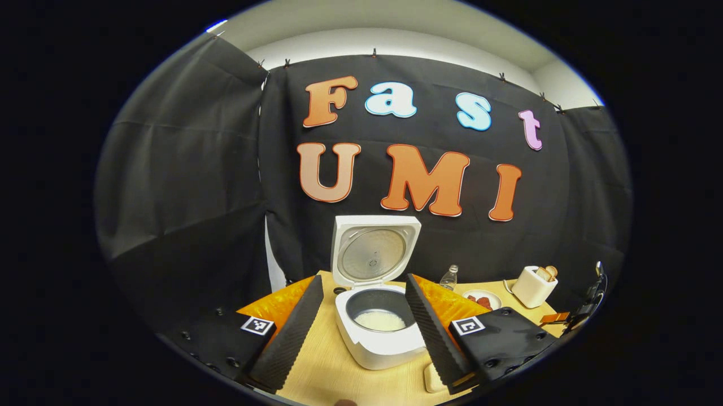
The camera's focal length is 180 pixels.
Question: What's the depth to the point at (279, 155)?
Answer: 88.1 cm

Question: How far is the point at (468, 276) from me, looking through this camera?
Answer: 75.0 cm

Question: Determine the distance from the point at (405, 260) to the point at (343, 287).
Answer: 37.4 cm

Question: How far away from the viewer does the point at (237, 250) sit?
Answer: 69.3 cm

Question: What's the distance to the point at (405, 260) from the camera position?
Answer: 50.9 cm

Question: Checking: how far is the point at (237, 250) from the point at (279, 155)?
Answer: 60.0 cm

